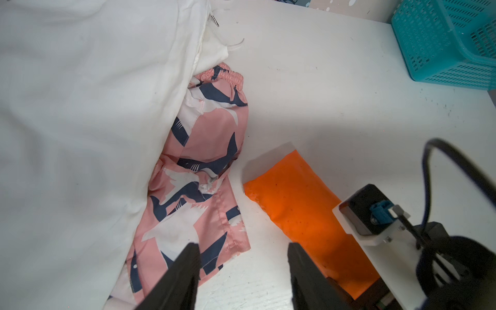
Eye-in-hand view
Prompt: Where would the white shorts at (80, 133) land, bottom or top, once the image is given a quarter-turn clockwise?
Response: Top.

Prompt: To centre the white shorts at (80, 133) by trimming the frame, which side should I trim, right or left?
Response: Right.

